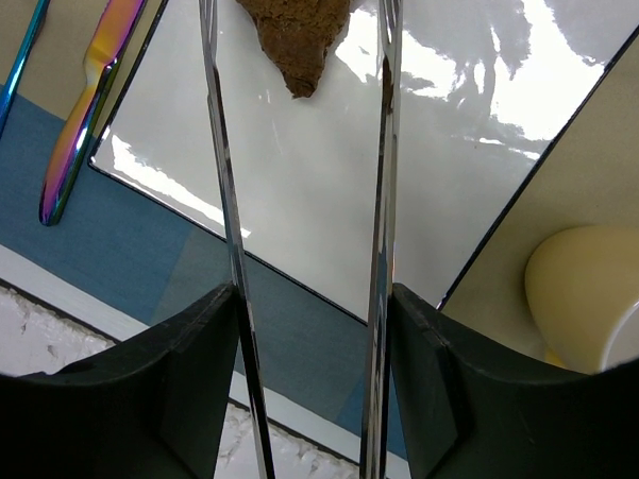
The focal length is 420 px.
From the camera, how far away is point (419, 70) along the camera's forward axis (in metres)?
0.216

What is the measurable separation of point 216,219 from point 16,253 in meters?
0.145

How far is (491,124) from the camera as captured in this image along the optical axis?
22.0 centimetres

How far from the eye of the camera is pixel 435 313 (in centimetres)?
10.8

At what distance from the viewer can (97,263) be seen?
26.8 cm

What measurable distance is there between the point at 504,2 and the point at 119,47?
0.207m

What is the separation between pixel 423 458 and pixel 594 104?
211 millimetres

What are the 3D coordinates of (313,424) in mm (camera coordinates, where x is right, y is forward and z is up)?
(-4, 288, -127)

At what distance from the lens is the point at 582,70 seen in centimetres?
20.6

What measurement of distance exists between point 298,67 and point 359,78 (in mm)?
36

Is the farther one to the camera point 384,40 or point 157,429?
point 384,40

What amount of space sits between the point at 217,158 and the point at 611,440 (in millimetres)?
225

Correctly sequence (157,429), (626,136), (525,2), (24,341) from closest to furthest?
1. (157,429)
2. (525,2)
3. (626,136)
4. (24,341)

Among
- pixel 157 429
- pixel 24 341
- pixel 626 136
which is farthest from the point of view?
pixel 24 341

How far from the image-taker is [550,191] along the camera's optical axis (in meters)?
0.233

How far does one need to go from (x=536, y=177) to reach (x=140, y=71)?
0.226 metres

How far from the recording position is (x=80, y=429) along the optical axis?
5.3 centimetres

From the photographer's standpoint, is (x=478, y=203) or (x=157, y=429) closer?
(x=157, y=429)

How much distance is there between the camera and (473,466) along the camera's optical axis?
6.8 centimetres

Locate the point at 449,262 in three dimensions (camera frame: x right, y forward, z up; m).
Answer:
(0.074, 0.242, -0.013)

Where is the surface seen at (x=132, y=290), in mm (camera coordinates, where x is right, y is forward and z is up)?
(-122, 271, -33)

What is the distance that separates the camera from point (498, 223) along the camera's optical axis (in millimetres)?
234
